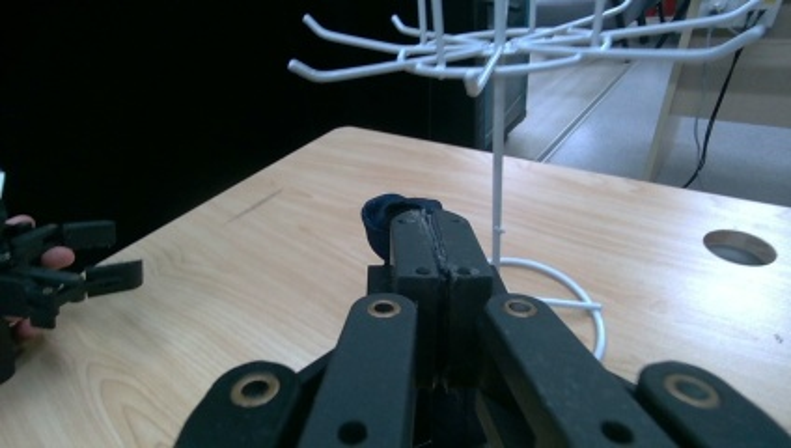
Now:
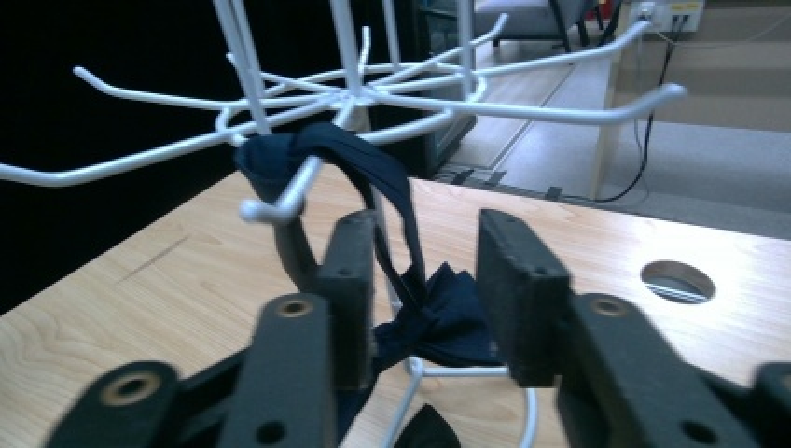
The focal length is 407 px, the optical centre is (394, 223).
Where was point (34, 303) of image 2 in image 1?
[158, 235]
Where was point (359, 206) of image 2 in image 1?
[434, 172]
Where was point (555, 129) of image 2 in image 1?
[606, 127]
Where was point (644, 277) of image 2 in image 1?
[706, 243]
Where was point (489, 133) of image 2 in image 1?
[538, 127]
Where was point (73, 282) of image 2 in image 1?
[188, 221]
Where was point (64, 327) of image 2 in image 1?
[187, 254]
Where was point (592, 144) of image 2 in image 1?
[646, 143]
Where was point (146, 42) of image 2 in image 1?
[229, 22]
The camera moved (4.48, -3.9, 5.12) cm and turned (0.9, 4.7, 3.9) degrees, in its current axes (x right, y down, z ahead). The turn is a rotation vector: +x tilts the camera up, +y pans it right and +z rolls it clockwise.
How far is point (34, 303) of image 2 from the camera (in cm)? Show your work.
Same point in image 1: (158, 235)
Lens distortion: small
Without the rotation = (158, 235) rotated by (-0.9, -4.7, -3.9) degrees = (113, 260)
Shift in x = 113 − 34 = 79 px
Pixels from centre = 113 − 394 = -281 px
Depth = (focal length × move right − pixels from centre × move ahead) / shift = (407 × 4.48 − (-281) × 5.12) / 79 = (1823.36 − (-1438.72)) / 79 = 3262.08 / 79 = 41.3 cm
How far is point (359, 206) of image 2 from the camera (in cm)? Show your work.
Same point in image 1: (434, 172)
Lens distortion: small
Without the rotation = (434, 172) rotated by (-0.9, -4.7, -3.9) degrees = (397, 177)
Shift in x = 397 − 359 = 38 px
Pixels from centre = 397 − 394 = 3 px
Depth = (focal length × move right − pixels from centre × move ahead) / shift = (407 × 4.48 − 3 × 5.12) / 38 = (1823.36 − 15.36) / 38 = 1808 / 38 = 47.6 cm
